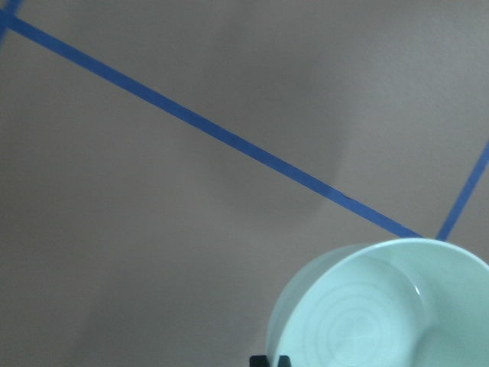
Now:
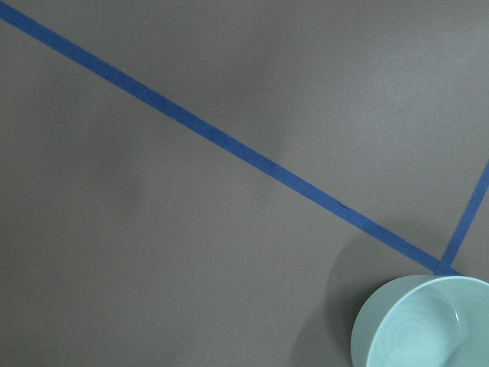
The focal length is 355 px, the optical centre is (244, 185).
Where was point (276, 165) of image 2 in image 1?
[288, 165]
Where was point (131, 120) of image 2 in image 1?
[165, 132]
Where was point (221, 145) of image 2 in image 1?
[240, 150]
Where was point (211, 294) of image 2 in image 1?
[236, 273]
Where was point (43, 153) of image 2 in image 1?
[95, 162]
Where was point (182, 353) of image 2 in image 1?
[214, 319]
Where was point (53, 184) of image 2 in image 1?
[106, 187]
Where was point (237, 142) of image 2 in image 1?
[254, 146]
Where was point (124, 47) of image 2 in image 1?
[155, 70]
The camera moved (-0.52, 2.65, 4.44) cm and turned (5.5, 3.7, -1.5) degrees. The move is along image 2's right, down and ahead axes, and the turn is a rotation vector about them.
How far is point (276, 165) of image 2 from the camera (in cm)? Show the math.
Same point in image 1: (288, 165)
Lens distortion: small
With the camera's turn undone = (288, 165) rotated by (-5.5, -3.7, 1.5) degrees = (265, 200)
Parallax in y = 200 - 165 = 35 px
Pixels from centre = 200 - 185 = 15 px
Depth = (focal length * move down - pixels from centre * move ahead) / parallax = (355 * 2.65 - 15 * 4.44) / 35 = (940.75 - 66.6) / 35 = 874.15 / 35 = 25.0 cm
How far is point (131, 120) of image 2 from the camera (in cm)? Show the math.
Same point in image 1: (165, 132)
Lens distortion: small
With the camera's turn undone = (165, 132) rotated by (-5.5, -3.7, 1.5) degrees = (142, 164)
Parallax in y = 164 - 120 = 44 px
Pixels from centre = 164 - 185 = -21 px
Depth = (focal length * move down - pixels from centre * move ahead) / parallax = (355 * 2.65 - (-21) * 4.44) / 44 = (940.75 - (-93.24)) / 44 = 1033.99 / 44 = 23.5 cm
